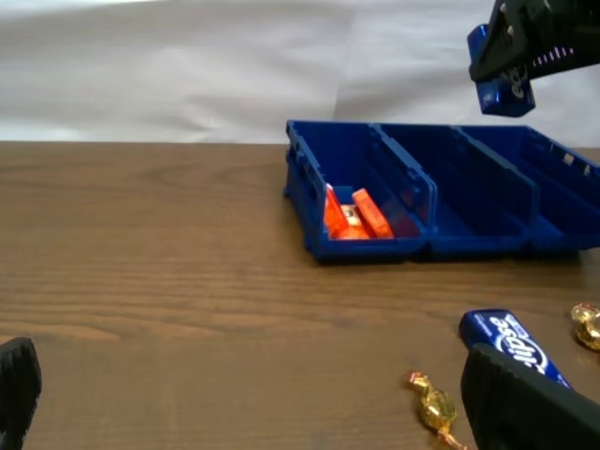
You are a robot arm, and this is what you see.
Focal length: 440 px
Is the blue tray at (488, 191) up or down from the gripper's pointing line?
In gripper coordinates, the vertical direction toward the blue tray at (488, 191) is down.

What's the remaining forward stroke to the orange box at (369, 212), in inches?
Still 12.4 inches.

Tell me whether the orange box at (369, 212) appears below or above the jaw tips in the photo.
In the photo, the orange box at (369, 212) is above the jaw tips.

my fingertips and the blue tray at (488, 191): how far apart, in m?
It measures 0.429 meters.

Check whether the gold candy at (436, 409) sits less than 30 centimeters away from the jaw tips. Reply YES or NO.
YES

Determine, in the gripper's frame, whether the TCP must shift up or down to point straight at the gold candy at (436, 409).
To aim directly at the gold candy at (436, 409), the end effector must shift, in its own frame, down.

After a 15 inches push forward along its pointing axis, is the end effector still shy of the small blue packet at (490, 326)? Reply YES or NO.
NO

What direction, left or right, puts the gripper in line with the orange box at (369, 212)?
Hmm, right.

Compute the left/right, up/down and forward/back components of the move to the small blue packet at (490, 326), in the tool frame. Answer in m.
Move the gripper 0.168 meters to the right, 0.144 meters down and 0.185 meters forward.

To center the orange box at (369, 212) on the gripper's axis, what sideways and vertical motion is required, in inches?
To line the gripper up with the orange box at (369, 212) in its own frame, it should move 4.1 inches to the right and 4.7 inches down.

